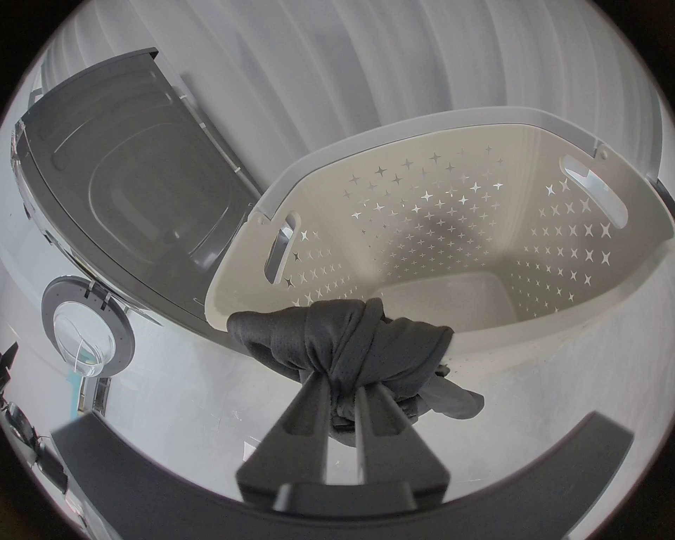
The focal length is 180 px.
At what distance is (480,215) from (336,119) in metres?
0.497

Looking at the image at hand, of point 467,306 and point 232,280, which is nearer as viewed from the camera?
point 232,280

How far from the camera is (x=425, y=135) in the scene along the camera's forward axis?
186 mm

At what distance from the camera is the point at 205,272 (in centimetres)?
32.0

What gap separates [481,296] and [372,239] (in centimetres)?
27.9

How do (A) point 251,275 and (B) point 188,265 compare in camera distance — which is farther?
(B) point 188,265

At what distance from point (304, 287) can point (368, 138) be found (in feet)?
0.699

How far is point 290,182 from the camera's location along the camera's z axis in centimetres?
22.9

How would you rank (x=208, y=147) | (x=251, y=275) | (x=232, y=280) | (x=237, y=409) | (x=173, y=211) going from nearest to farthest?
(x=232, y=280), (x=251, y=275), (x=173, y=211), (x=208, y=147), (x=237, y=409)

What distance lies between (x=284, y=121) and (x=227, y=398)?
2.846ft

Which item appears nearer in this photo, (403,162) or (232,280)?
(232,280)

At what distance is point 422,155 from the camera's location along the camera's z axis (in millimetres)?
207

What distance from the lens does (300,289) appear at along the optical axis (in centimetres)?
22.3

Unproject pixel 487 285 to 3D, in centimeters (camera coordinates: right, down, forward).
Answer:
(33.9, 3.8, 34.1)

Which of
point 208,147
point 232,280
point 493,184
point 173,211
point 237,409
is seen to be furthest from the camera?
point 237,409

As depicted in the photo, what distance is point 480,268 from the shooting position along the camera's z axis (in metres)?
0.348

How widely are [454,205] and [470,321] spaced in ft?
0.802

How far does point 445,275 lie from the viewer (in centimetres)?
39.3

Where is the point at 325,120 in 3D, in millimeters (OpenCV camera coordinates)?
(-37, -451, 455)

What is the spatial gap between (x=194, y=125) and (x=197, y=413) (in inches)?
35.02

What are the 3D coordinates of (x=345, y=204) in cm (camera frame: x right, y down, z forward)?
(1.3, -10.3, 28.0)

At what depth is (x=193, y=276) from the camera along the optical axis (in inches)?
11.58

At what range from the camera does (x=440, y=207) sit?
0.263 metres
